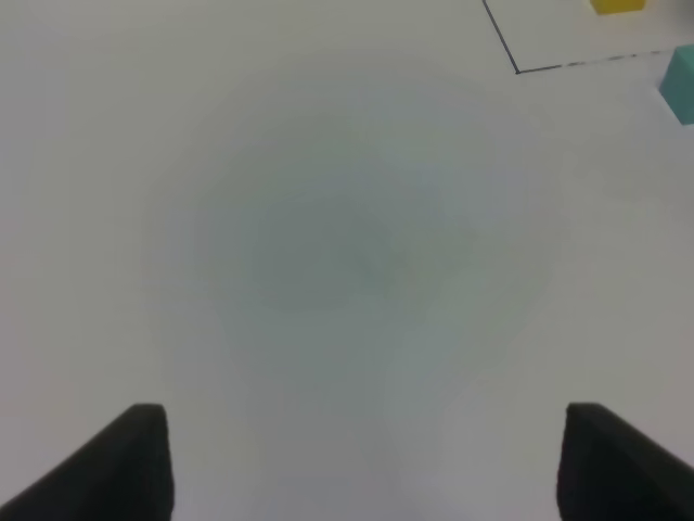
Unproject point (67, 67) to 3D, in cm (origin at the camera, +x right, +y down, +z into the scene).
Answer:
(-22.2, -15.3, 51.7)

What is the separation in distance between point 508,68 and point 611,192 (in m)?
0.137

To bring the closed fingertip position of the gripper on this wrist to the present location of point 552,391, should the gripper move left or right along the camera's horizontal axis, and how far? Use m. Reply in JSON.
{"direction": "right", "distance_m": 0.107}

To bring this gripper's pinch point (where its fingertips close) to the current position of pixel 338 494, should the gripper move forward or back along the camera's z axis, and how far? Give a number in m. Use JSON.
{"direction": "forward", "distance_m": 0.209}

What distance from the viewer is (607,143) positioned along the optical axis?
47.6 centimetres

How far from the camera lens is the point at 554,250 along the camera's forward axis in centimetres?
42.2

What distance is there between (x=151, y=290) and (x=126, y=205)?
7.2 centimetres

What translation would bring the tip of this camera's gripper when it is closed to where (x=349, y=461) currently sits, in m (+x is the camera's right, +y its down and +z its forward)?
(-0.005, 0.072, 0.219)

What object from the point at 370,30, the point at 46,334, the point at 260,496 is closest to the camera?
the point at 260,496

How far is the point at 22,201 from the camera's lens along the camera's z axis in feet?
1.443

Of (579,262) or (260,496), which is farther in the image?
(579,262)

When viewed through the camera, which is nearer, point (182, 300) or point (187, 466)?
point (187, 466)

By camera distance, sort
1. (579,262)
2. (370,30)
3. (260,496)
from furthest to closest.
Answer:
(370,30) → (579,262) → (260,496)

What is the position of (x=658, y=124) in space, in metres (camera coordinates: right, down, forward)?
(0.224, -0.103, 0.487)

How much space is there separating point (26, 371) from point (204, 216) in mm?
140

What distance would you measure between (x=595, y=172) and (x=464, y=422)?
0.212 metres

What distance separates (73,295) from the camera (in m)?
0.398

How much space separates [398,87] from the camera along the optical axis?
508mm

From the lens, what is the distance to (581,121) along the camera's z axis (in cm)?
48.9

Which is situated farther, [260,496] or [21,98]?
[21,98]

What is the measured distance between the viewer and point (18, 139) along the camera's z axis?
472 millimetres

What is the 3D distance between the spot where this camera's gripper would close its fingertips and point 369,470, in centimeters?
23.0

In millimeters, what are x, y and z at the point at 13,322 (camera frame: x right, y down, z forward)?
(-198, 34, 386)

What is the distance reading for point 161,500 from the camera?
0.301ft

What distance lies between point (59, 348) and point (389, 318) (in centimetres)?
19.0

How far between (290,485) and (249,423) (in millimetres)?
40

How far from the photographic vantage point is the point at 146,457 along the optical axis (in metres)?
0.097
